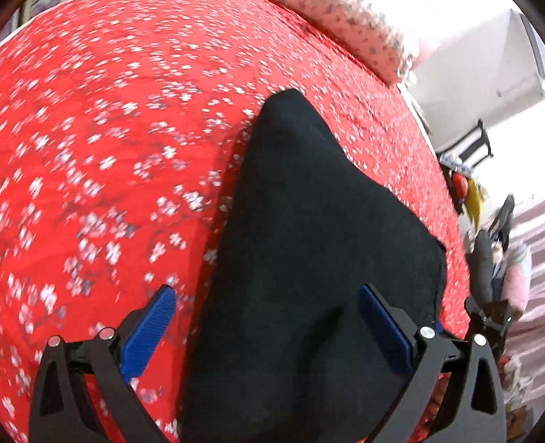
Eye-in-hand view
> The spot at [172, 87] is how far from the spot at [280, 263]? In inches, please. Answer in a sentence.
The real-world distance between the spot at [280, 263] and the spot at [172, 87] is approximately 6.8 inches.
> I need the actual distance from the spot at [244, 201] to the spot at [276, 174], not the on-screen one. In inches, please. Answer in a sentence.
The segment joining the spot at [244, 201] and the spot at [276, 174] has a length of 1.2 inches.
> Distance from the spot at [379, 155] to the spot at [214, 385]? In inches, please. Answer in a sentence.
As the crow flies, the spot at [214, 385] to the spot at [379, 155] is 15.1 inches.
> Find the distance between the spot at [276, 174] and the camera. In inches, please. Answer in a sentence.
From where the picture was taken, the spot at [276, 174] is about 5.7 inches away.
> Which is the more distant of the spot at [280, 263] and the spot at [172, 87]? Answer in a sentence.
Ranking the spot at [280, 263] and the spot at [172, 87] by depth, the farther comes out as the spot at [172, 87].
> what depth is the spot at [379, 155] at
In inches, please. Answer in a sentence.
The spot at [379, 155] lies at roughly 13.3 inches from the camera.
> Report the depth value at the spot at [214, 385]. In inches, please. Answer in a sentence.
In camera coordinates, the spot at [214, 385] has a depth of 3.3 inches.
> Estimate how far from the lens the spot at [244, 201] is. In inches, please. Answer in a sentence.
The spot at [244, 201] appears at a camera distance of 5.3 inches.
